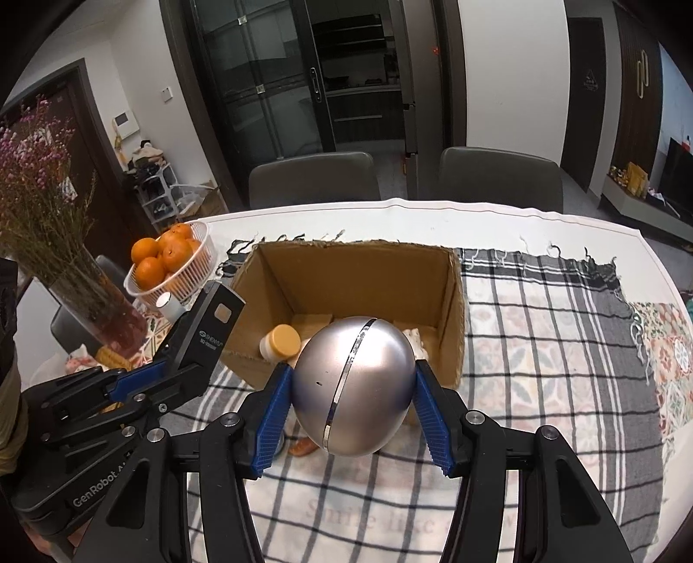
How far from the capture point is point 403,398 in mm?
100

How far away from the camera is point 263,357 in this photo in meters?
0.32

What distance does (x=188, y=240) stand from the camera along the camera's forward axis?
0.56 m

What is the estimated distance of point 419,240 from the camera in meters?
0.50

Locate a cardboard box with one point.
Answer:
(451, 303)

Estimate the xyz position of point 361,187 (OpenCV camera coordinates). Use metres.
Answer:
(0.026, -0.278, 0.629)

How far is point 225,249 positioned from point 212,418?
16.31 inches

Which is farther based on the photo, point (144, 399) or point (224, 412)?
point (224, 412)

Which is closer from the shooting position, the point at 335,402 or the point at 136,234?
the point at 335,402

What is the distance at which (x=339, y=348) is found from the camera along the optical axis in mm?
104

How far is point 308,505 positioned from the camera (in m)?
0.24

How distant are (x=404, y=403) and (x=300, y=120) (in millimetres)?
1626

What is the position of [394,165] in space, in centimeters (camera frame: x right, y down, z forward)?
(44.0, -133.3, 242.7)

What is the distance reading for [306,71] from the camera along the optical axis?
3.351 ft

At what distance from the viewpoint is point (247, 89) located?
3.685 ft

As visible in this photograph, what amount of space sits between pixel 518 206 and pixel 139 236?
2197 mm

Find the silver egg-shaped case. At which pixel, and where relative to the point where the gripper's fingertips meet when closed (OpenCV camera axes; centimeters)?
(353, 386), offset (0.0, -0.4, -3.3)

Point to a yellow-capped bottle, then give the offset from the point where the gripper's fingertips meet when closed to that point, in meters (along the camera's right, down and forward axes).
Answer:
(280, 342), offset (-0.084, 0.016, 0.178)

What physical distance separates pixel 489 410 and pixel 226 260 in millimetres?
591

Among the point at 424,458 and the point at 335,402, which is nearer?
the point at 335,402
